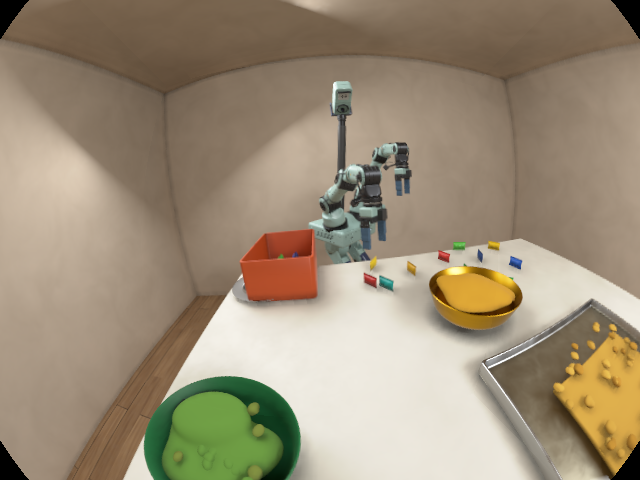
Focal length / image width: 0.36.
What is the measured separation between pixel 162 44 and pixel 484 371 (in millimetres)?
2366

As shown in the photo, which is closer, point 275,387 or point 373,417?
point 373,417

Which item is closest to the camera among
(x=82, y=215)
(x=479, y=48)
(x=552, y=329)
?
(x=552, y=329)

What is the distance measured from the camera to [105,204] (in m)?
1.140

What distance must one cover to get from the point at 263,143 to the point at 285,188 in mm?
487

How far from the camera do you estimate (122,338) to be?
1139 mm

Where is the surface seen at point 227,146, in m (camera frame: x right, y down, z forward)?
(-0.899, -0.909, 1.959)

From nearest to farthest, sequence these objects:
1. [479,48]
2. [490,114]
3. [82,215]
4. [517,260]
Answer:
[517,260], [82,215], [479,48], [490,114]

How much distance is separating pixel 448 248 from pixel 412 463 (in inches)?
97.64

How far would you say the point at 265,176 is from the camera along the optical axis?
205.8 cm

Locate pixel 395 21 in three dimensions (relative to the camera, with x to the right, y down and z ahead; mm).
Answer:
(579, -1675, 1098)

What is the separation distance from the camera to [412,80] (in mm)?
1789

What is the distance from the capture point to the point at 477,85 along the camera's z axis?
1.759m

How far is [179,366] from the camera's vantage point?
1.301 metres

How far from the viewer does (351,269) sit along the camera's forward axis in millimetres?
997

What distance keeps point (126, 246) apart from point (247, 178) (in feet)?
4.190

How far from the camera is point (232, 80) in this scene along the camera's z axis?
5.778 feet

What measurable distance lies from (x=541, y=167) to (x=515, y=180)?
1.603 ft

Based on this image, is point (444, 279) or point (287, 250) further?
point (287, 250)

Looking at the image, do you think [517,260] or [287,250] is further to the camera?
[287,250]

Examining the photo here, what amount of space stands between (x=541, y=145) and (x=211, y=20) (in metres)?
3.268

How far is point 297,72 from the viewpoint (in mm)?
1769

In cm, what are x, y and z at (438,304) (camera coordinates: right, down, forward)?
(31.6, 17.2, 53.3)
